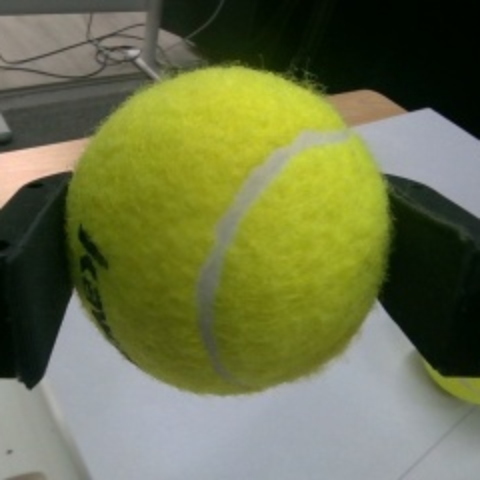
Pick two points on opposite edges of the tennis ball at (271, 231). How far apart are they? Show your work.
True size ≈ 6.7 cm
Endpoints: (67, 231), (389, 231)
Size in the image = 389 - 67 = 322 px
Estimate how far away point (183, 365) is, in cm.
8.4
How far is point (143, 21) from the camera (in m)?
2.594
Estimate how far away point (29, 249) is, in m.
0.079
